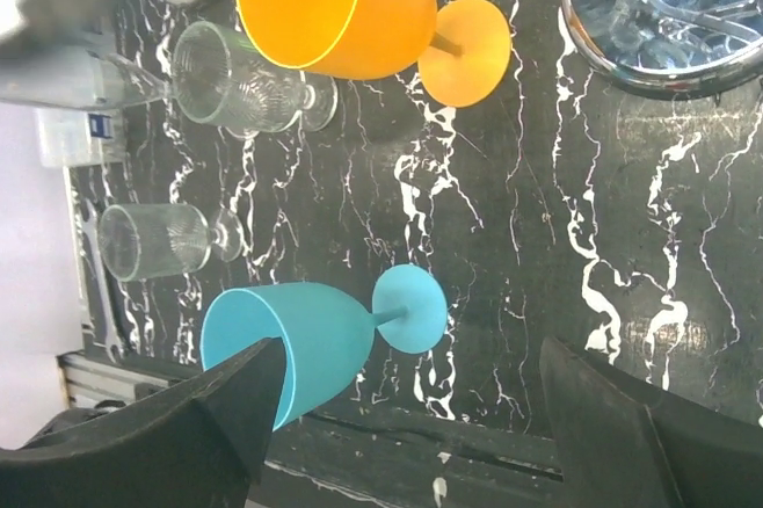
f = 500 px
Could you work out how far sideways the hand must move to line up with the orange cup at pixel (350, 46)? left by 2.1 centimeters
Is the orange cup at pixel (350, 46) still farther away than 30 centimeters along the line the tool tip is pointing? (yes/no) no
